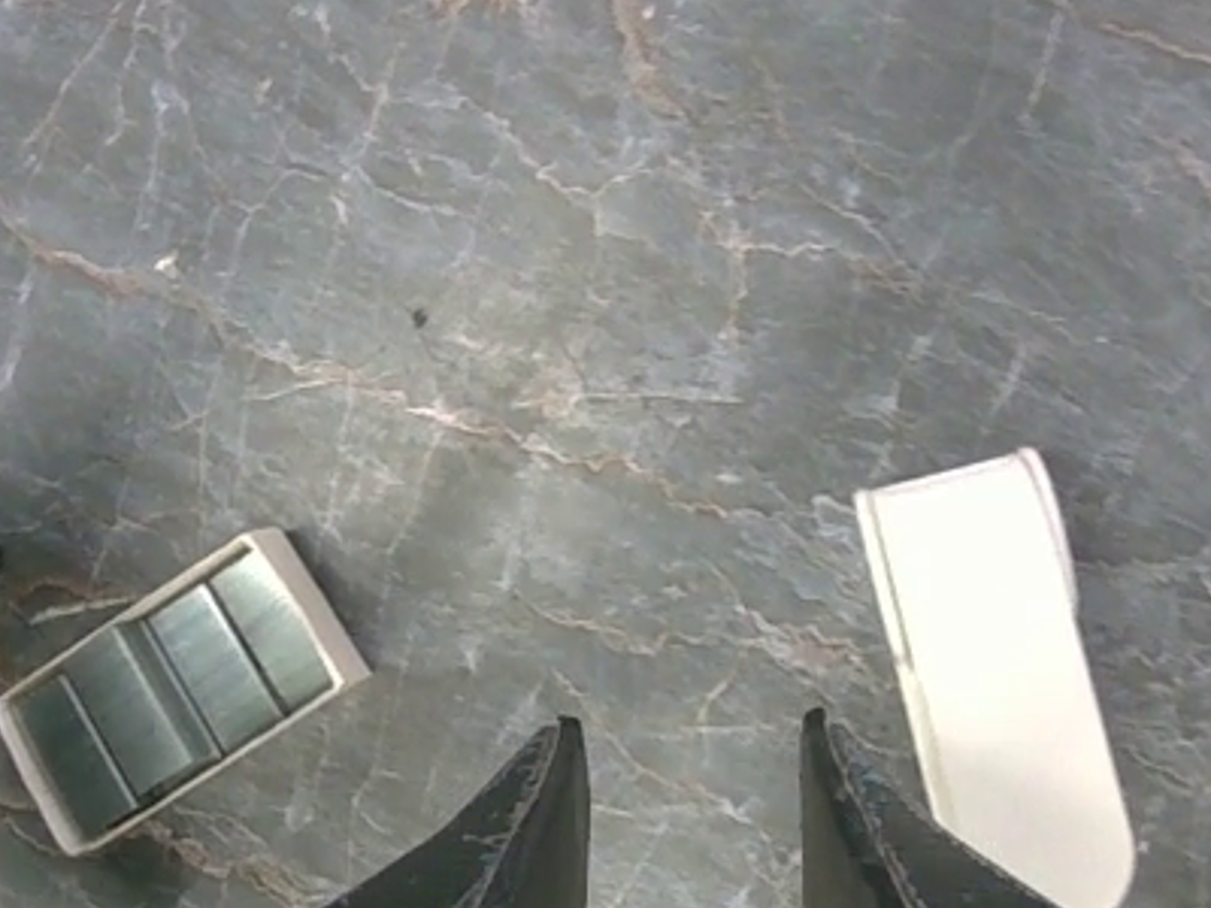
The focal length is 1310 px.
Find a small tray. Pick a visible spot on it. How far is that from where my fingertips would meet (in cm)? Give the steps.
Where the fingertips would meet: at (691, 751), depth: about 15.0 cm
Small tray: at (225, 658), depth: about 22.1 cm
Forward = object depth - fingertip depth = 22.1 - 15.0 = 7.1 cm
Right of the fingertips: about -8.0 cm
Down from the fingertips: about -0.7 cm
Distance = sqrt(forward^2 + right^2 + down^2) = sqrt(7.1^2 + (-8.0)^2 + (-0.7)^2) = 10.7 cm
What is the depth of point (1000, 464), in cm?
18.2
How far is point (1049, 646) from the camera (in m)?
0.170
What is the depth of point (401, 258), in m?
0.215
